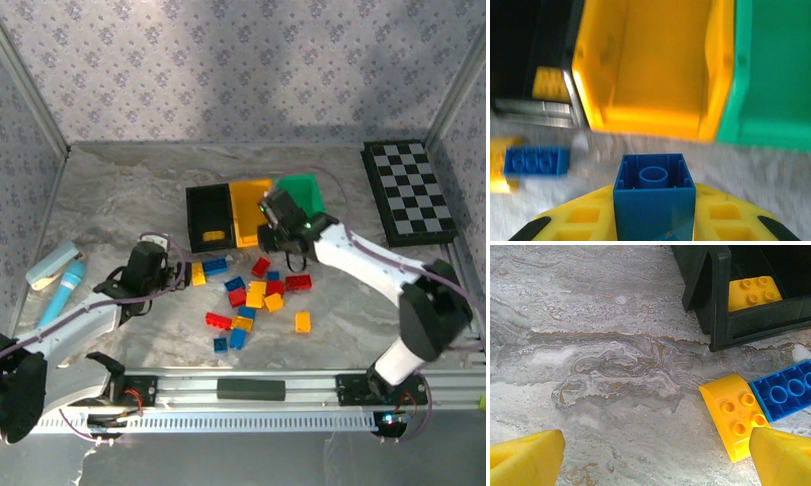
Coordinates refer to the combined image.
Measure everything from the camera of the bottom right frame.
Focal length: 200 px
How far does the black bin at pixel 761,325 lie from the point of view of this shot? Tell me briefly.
14.8 cm from the camera.

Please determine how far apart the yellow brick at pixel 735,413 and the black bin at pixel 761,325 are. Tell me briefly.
The distance is about 6.9 cm.

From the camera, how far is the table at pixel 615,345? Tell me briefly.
The camera is 17.6 cm from the table at pixel 615,345.

